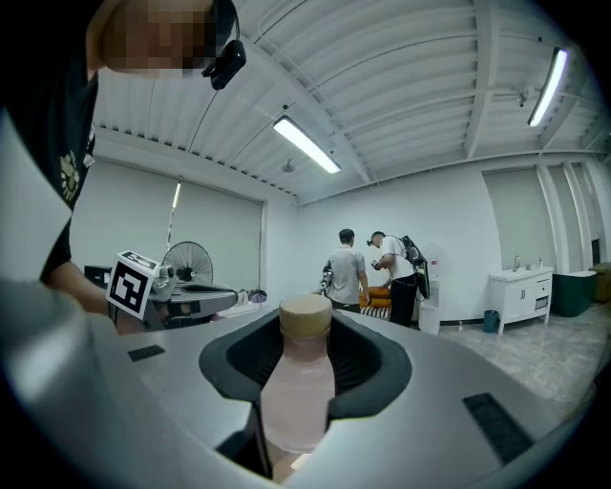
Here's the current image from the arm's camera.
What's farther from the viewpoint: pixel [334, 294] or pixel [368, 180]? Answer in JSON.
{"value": "pixel [368, 180]"}

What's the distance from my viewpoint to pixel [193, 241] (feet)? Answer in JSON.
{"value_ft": 7.1}

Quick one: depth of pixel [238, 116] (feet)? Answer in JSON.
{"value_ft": 4.5}

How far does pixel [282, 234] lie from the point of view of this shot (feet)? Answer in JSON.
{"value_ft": 11.3}

